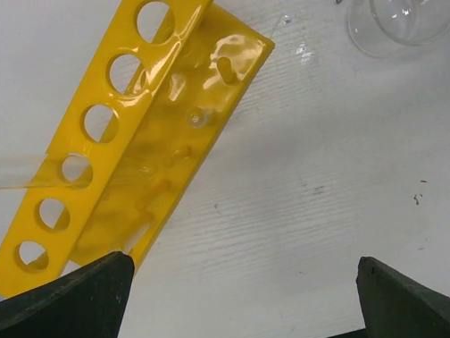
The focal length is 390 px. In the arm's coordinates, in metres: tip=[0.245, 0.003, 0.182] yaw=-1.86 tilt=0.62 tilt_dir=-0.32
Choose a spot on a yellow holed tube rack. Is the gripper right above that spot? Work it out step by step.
Yellow holed tube rack: at (204, 55)
Spot straight below the gripper: (248, 184)
Error right in the picture ≈ -0.032 m
Error up in the picture ≈ 0.097 m
Picture right, in the arm's axes = (cos(yaw), sin(yaw)) = (cos(-1.86), sin(-1.86)) = (-0.285, -0.958)
Picture up, in the arm's axes = (-sin(yaw), cos(yaw)) = (0.958, -0.285)
Move = error right · picture right + error up · picture up = -0.032 · (-0.285, -0.958) + 0.097 · (0.958, -0.285) = (0.102, 0.003) m
Target = tip + move = (0.245, 0.003) + (0.102, 0.003) = (0.347, 0.006) m
Length of the move = √(0.102² + 0.003²) = 0.102 m
Lined up (within 0.02 m)? 0.102 ≥ 0.02, so no
